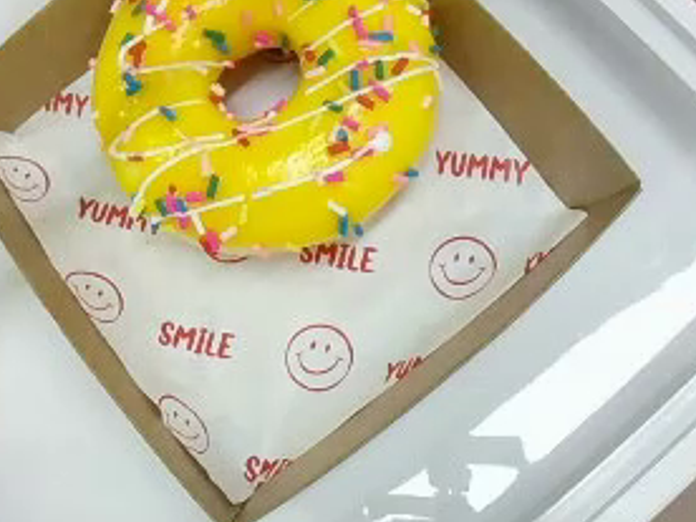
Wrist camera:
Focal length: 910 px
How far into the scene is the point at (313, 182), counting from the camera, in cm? The camera is 21.7 centimeters from the point at (313, 182).
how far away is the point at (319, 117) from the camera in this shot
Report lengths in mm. About 219 millimeters.
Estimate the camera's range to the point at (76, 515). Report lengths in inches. 9.4 inches or so.
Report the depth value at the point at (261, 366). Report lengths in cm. Maybe 24.2 centimeters.
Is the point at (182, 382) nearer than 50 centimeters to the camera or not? yes
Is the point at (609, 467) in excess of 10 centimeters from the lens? yes
